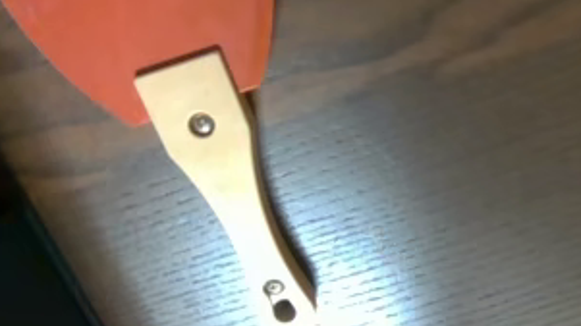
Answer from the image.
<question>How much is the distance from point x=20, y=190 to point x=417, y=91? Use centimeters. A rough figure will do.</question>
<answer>17</answer>
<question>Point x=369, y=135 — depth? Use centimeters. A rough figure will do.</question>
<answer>26</answer>
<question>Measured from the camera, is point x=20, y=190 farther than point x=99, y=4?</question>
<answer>yes</answer>
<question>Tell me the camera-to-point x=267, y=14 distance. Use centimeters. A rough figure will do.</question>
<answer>24</answer>
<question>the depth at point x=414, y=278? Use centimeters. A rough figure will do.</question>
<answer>28</answer>
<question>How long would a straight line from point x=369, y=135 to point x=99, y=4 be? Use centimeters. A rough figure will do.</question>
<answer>11</answer>
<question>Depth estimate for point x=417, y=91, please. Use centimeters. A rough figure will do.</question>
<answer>25</answer>
